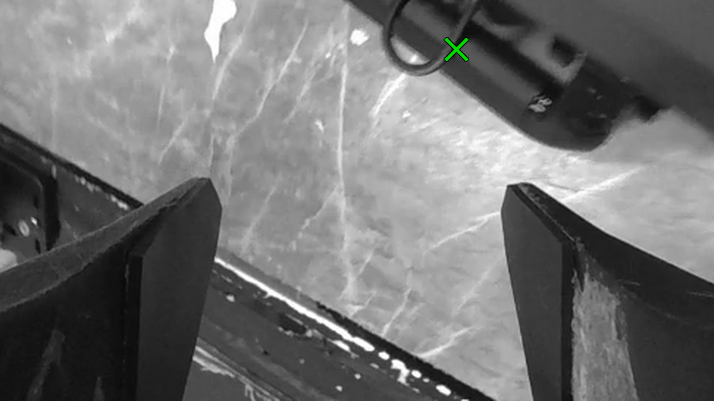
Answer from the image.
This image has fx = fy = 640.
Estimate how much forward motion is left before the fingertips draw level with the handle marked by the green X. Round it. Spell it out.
Three inches
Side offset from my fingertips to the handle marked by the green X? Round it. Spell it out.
Right: one inch
